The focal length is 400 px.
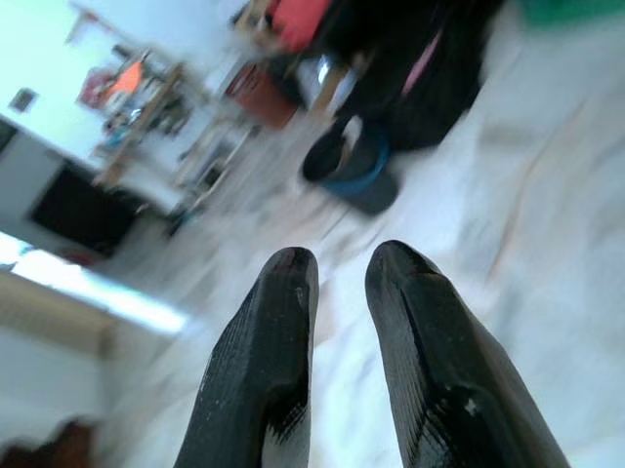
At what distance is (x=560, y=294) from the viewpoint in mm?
861

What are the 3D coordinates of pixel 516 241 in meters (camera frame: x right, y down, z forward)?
(0.498, 0.007, 0.977)

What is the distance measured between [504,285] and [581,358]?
21.3 cm

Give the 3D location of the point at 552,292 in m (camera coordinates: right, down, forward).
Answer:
(0.525, 0.119, 0.873)

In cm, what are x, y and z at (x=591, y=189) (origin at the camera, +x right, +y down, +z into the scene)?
(63.5, -11.3, 90.3)

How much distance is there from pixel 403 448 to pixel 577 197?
1.045m

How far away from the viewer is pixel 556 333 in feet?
2.765

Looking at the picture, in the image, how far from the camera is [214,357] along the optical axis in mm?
67

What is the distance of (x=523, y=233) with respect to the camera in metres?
0.972

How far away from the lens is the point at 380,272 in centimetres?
9.1

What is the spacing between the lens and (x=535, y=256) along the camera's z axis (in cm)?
92.6

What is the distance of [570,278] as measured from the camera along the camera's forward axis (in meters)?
0.860

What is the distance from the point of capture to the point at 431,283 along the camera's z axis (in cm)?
7.3

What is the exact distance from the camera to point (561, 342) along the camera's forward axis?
833 millimetres
